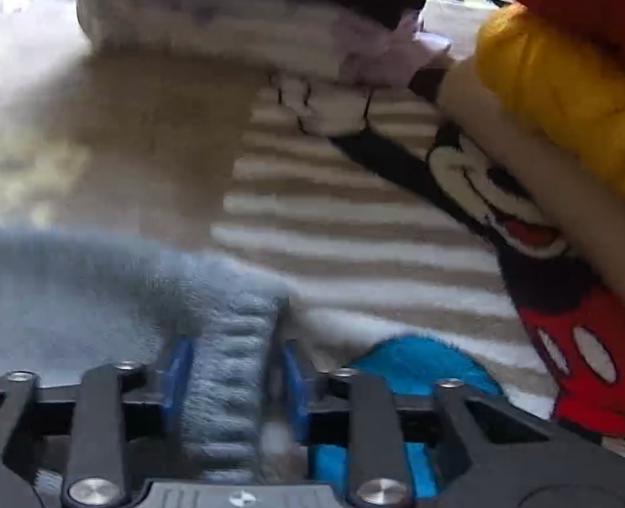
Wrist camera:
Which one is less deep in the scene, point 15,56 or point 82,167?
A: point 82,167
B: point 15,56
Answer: A
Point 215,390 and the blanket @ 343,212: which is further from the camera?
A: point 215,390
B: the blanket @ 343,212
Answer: B
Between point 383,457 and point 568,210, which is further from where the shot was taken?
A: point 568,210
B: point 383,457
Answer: A
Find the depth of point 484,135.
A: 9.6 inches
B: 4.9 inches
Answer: A
